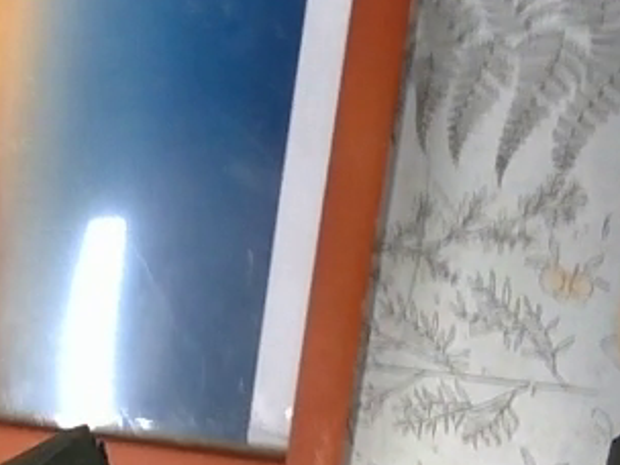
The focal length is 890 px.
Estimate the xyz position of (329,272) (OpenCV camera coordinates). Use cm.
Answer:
(0.7, 1.5, 32.2)

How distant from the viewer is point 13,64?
0.331m

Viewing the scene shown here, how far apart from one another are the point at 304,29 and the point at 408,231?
0.081 metres

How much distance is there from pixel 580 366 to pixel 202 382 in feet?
0.454

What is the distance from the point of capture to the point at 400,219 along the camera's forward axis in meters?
0.335

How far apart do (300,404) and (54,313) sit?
0.098 m

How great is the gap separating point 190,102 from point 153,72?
17 millimetres

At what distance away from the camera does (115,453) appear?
0.328 metres

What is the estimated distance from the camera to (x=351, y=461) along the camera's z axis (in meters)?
0.342

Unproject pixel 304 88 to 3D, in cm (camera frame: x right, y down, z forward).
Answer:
(-0.1, -5.0, 32.0)

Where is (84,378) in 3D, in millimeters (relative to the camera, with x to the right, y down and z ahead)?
(-84, 55, 332)

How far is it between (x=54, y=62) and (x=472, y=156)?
154 mm

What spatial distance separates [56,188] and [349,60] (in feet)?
0.381

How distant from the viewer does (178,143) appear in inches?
12.82

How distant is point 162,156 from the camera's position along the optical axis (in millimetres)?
326

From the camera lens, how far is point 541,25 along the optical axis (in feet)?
1.036

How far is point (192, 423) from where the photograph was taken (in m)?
0.329

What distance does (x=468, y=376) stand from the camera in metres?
0.324
